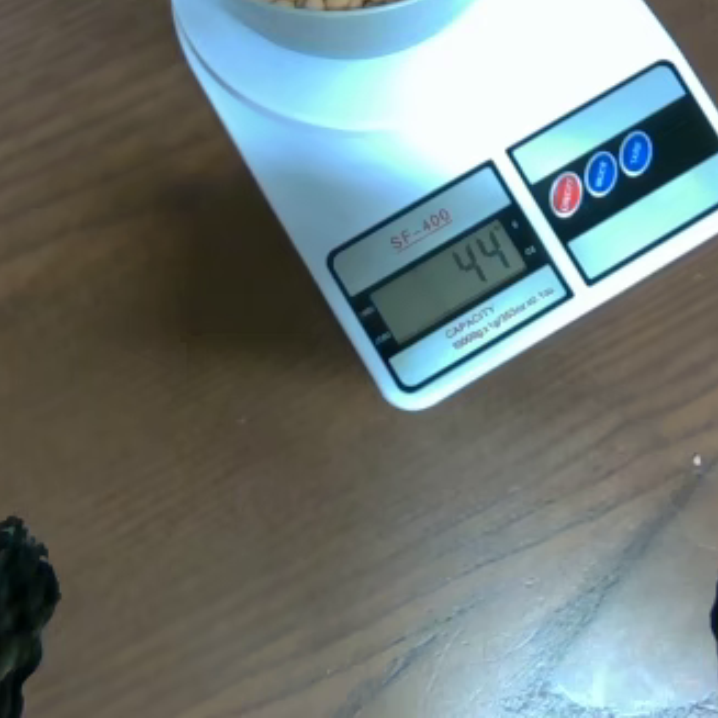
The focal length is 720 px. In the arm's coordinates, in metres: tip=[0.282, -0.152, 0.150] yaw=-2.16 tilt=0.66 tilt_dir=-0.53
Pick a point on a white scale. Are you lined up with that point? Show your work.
White scale: pixel (497, 167)
Going straight down, the gripper lands at: (403, 511)
Error right in the picture ≈ 0.032 m
Error up in the picture ≈ 0.116 m
Picture right, in the arm's axes = (cos(yaw), sin(yaw)) = (cos(-2.16), sin(-2.16)) = (-0.556, -0.831)
Picture up, in the arm's axes = (-sin(yaw), cos(yaw)) = (0.831, -0.556)
Move = error right * picture right + error up * picture up = 0.032 * (-0.556, -0.831) + 0.116 * (0.831, -0.556) = (0.079, -0.091) m
Target = tip + move = (0.282, -0.152) + (0.079, -0.091) = (0.361, -0.243) m
Length of the move = sqrt(0.079^2 + (-0.091)^2) = 0.121 m
Lined up (within 0.02 m)? 0.121 >= 0.02, so no
